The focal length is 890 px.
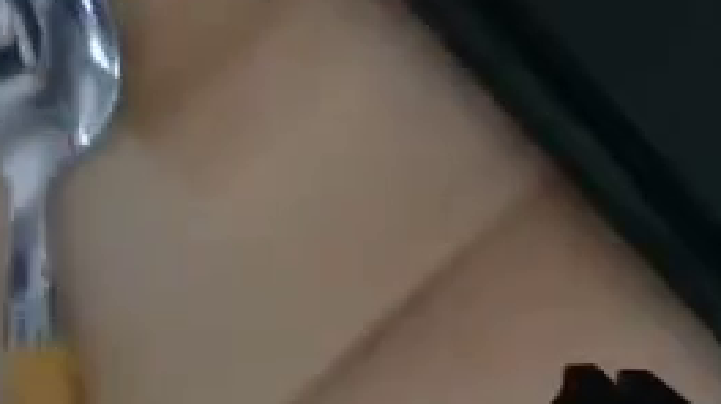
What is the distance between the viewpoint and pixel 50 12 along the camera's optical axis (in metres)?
0.189

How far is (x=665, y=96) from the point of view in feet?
0.626

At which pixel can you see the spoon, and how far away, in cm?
[9, 173], 19.4 cm

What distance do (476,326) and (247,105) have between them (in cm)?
6.7

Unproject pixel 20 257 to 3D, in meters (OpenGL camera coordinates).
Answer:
(-0.067, -0.012, -0.194)

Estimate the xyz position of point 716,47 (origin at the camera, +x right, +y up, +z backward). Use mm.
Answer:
(80, 35, -190)

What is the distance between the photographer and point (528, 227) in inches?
7.61

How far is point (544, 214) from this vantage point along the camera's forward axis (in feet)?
0.633

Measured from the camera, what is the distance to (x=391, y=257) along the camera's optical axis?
0.194 meters

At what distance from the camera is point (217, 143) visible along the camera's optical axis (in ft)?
0.634

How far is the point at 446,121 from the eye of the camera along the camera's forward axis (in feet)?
0.630

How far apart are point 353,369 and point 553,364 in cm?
4.4

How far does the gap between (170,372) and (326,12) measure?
82mm

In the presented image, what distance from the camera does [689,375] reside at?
0.637 feet
